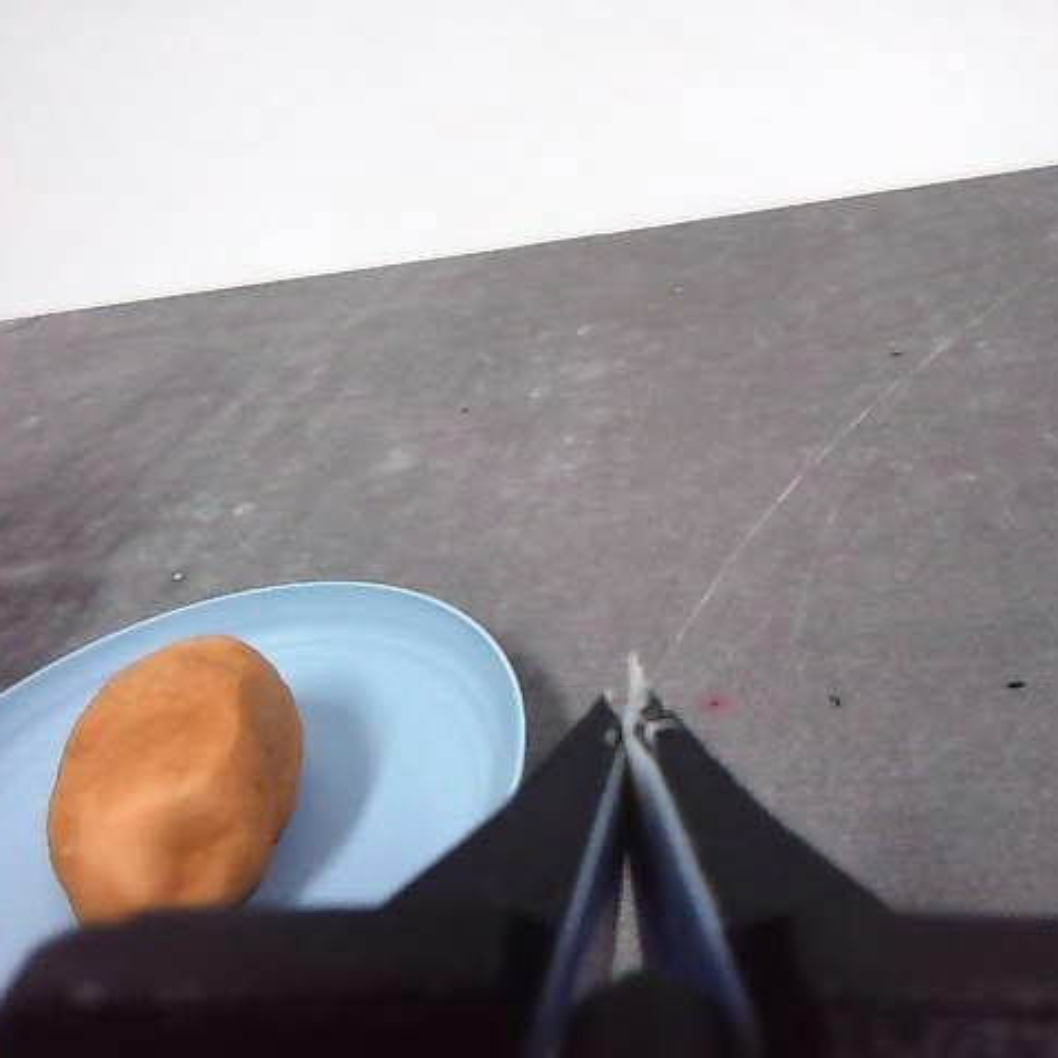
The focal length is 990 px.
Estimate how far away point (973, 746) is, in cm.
28.1
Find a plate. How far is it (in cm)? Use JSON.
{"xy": [404, 688], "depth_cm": 33.4}
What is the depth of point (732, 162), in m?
0.734
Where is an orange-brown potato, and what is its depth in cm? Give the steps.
Location: (179, 765)
Edges: (54, 793), (301, 756)
Span in the image = √((301 − 54)² + (793 − 756)²) = 250 px
Real span ≈ 6.3 cm
Depth = focal length × real span / span in the image = 990 × 6.3 / 250 = 24.9 cm
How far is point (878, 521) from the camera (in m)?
0.379
